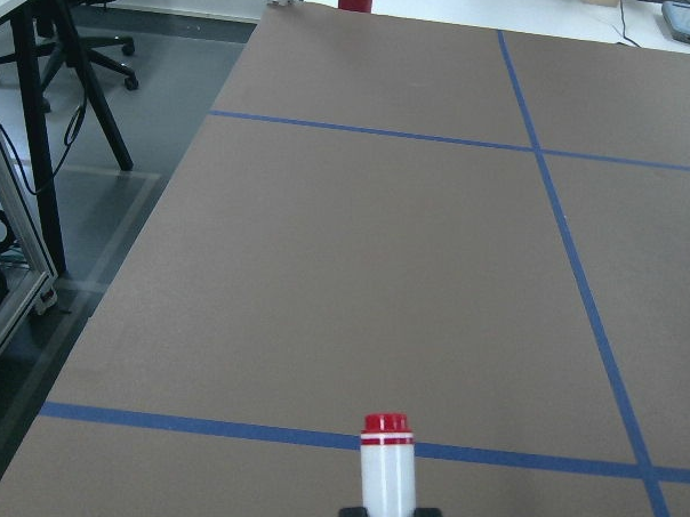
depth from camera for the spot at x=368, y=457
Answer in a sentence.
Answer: Seen from the camera, the spot at x=368, y=457 lies at a depth of 15.7 centimeters.
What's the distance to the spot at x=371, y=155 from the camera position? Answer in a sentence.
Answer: The spot at x=371, y=155 appears at a camera distance of 59.8 centimeters.
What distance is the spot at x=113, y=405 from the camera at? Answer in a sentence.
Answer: The camera is separated from the spot at x=113, y=405 by 36.9 centimeters.
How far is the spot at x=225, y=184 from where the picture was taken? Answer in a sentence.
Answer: The camera's distance to the spot at x=225, y=184 comes out to 55.3 centimeters.
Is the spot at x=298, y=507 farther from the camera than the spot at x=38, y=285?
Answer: no
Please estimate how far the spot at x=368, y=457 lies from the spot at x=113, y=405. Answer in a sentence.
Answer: The actual distance between the spot at x=368, y=457 and the spot at x=113, y=405 is close to 27.3 centimeters.
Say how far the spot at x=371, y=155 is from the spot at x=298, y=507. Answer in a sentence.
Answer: As the crow flies, the spot at x=371, y=155 to the spot at x=298, y=507 is 38.9 centimeters.
